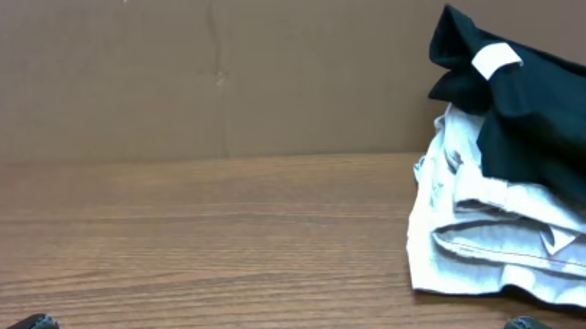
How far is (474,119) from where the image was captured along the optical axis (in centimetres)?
43.4

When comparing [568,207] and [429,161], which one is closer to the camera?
[568,207]

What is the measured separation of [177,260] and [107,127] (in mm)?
287

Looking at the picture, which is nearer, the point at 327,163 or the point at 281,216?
the point at 281,216

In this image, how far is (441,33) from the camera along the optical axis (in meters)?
0.44

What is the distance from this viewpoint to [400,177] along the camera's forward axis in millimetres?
566

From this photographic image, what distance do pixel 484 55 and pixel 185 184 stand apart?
1.218ft

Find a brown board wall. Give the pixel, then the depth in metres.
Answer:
[183,30], 0.568 metres

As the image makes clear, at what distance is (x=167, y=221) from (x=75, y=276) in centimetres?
11.2

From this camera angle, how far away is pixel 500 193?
0.33 meters

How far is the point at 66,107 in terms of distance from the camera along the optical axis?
62.4 centimetres

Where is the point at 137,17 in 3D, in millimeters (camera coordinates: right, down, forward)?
(-189, -178, 562)

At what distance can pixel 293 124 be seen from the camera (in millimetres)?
621

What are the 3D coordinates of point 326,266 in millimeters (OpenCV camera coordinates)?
(29, 91, 417)

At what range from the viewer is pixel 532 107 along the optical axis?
333mm

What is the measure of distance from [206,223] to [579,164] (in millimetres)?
342

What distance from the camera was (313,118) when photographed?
616 millimetres

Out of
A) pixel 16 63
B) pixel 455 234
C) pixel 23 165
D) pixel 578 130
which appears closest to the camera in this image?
pixel 578 130
